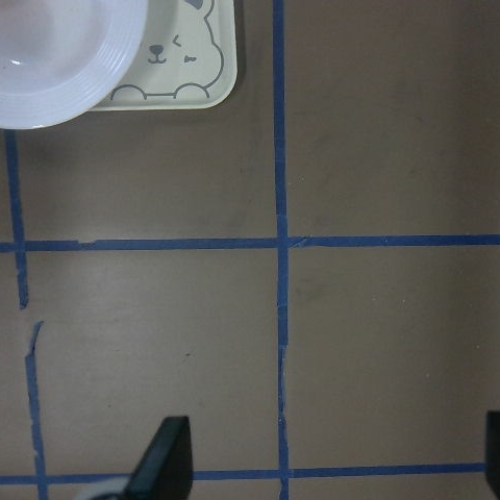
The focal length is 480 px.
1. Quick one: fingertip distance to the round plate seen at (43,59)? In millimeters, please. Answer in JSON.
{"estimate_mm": 423}
